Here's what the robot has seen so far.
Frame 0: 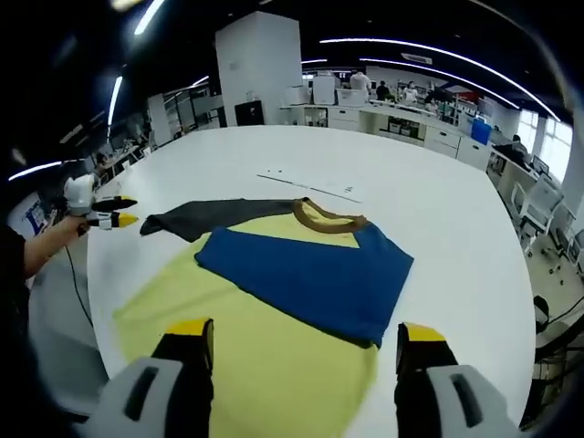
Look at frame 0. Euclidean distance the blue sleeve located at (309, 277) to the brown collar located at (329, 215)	140 mm
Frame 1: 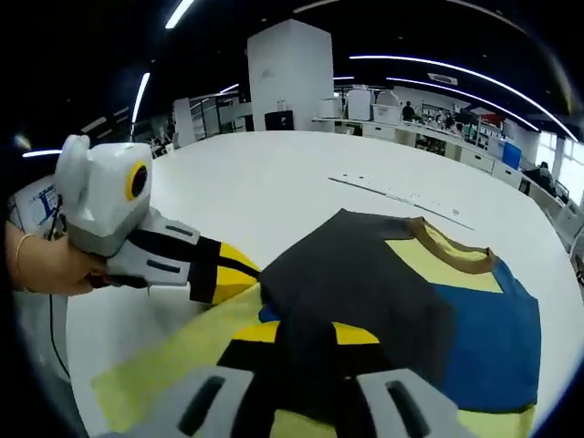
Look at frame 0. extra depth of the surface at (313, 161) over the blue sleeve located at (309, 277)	304 mm
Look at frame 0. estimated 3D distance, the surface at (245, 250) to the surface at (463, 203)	531 mm
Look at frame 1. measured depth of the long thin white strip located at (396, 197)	305 mm
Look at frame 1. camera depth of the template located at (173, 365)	102 mm
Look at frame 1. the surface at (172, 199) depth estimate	365 mm
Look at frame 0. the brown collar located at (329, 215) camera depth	351 mm
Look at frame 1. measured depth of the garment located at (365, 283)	161 mm
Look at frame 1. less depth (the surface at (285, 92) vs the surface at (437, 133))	The surface at (437, 133)
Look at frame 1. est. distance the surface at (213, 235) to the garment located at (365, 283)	199 mm
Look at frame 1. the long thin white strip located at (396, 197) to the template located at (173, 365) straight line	378 mm
